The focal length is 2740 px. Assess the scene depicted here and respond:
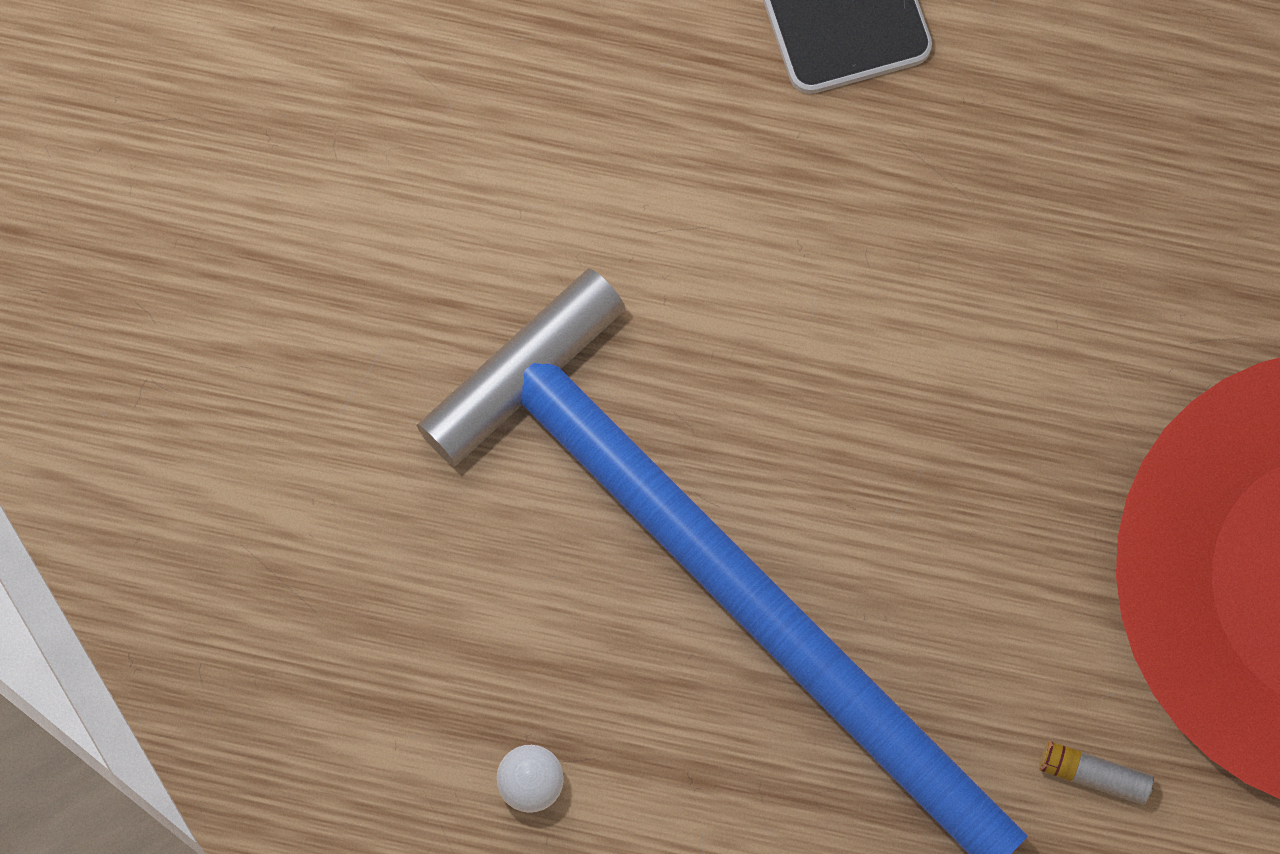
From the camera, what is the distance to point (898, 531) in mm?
1283

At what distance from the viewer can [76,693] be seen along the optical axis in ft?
4.090

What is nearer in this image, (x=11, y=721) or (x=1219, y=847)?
(x=11, y=721)

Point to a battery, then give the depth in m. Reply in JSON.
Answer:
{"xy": [1096, 773], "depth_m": 1.241}

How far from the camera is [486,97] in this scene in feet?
4.382

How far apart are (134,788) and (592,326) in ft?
0.976

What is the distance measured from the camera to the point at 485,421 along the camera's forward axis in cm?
127.0

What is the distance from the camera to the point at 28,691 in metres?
1.013

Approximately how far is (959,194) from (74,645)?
0.470m

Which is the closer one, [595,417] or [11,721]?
[11,721]

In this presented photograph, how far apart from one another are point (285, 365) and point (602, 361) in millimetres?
150

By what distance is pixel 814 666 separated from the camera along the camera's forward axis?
4.069ft

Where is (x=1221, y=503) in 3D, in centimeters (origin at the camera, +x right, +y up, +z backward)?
(27.2, -3.6, -128.3)

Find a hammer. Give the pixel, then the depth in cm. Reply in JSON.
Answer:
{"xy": [704, 549], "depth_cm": 125.3}

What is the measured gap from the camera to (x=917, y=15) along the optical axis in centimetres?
134.2

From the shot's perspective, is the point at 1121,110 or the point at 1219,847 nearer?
the point at 1219,847

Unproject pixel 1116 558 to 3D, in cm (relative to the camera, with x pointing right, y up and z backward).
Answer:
(22.2, -6.1, -128.1)

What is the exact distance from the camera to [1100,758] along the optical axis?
124.6 centimetres
